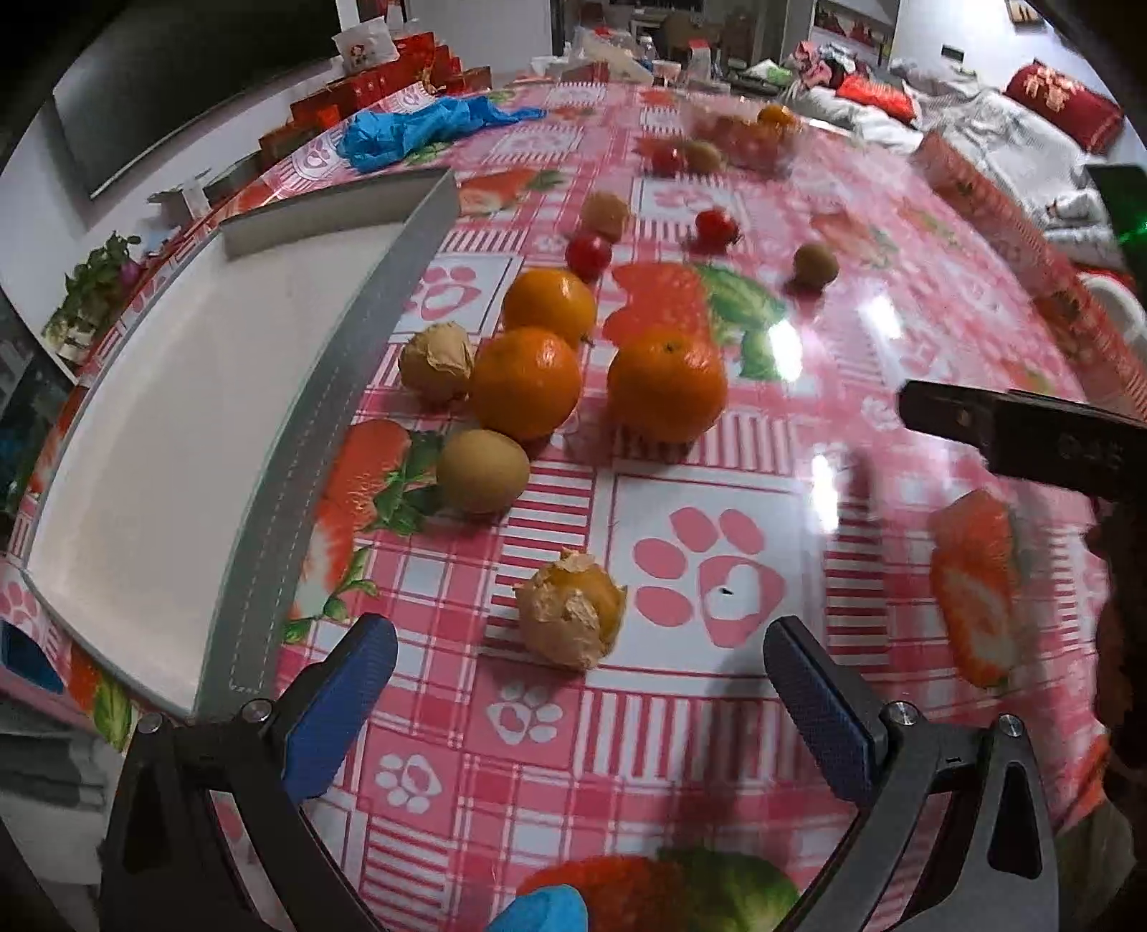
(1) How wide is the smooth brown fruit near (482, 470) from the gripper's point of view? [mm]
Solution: 27 millimetres
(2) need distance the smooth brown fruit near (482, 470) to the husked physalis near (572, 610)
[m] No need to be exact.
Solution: 0.05 metres
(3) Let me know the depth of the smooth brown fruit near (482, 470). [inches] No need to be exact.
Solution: 5 inches
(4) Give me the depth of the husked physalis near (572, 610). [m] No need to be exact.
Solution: 0.10 metres
